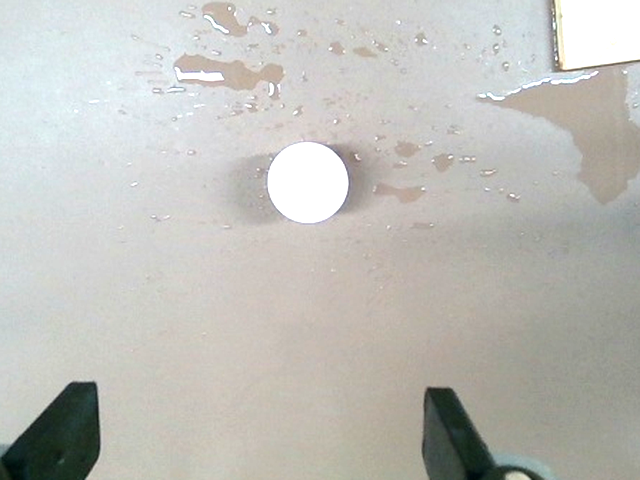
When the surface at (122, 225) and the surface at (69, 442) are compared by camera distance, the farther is the surface at (122, 225).
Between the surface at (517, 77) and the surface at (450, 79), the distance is seven centimetres.
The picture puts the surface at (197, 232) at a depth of sixty-two centimetres.
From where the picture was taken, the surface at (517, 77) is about fifty-nine centimetres away.
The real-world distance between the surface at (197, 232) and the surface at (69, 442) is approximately fifty centimetres.
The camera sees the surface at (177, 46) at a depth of fifty-seven centimetres.
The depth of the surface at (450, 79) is fifty-nine centimetres.
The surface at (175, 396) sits sixty-seven centimetres from the camera.
